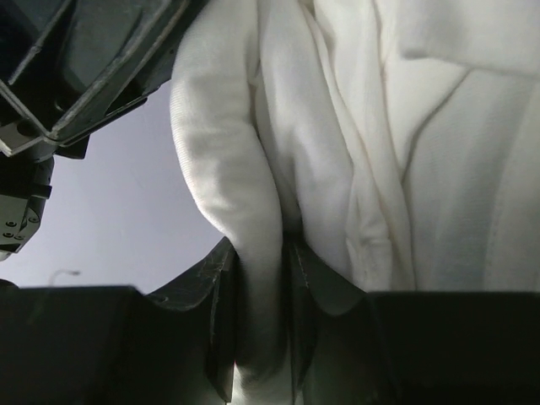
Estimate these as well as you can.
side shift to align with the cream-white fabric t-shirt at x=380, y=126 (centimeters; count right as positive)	+4
